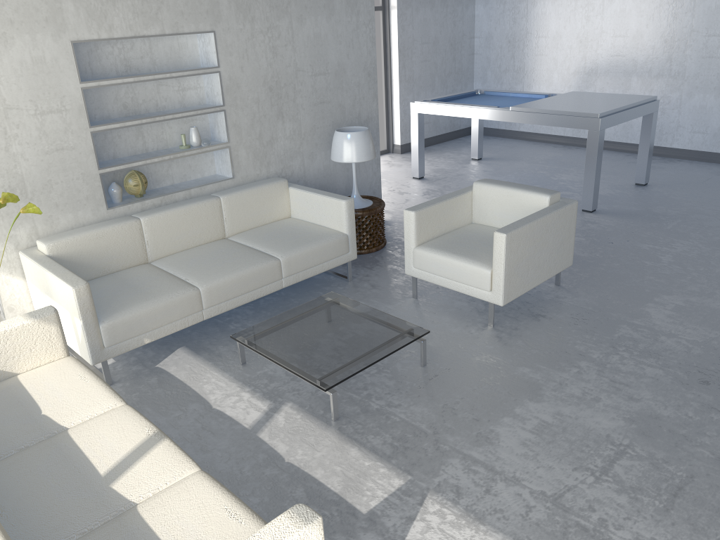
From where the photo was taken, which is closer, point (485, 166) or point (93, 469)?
point (93, 469)

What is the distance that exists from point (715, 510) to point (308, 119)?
364 centimetres

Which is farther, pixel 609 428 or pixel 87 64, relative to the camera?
pixel 87 64

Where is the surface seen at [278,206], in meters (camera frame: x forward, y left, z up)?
(4.49, 0.59, 0.46)

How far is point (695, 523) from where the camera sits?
7.32 feet

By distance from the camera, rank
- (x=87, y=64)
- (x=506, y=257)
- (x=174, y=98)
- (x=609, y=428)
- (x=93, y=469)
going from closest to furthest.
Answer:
(x=93, y=469) < (x=609, y=428) < (x=506, y=257) < (x=87, y=64) < (x=174, y=98)

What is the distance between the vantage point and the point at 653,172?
6.60 metres

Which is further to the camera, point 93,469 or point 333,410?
point 333,410

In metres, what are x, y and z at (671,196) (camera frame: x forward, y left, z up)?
(5.80, -2.89, 0.68)

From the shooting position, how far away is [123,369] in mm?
3421

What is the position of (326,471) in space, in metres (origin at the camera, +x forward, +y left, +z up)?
(2.58, 0.14, -0.83)

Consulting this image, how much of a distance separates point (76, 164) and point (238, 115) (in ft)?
3.80

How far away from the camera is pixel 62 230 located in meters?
3.71

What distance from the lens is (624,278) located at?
4.19 meters

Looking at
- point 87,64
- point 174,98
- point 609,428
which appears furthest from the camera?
point 174,98

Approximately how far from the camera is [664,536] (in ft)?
7.17

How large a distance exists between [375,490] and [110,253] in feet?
7.21

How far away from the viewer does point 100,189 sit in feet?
12.5

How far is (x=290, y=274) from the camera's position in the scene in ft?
12.9

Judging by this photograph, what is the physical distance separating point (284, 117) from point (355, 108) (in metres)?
0.73

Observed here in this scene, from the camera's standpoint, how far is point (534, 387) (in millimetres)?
3062

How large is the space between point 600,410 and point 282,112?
302 cm

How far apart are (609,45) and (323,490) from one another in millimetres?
6662
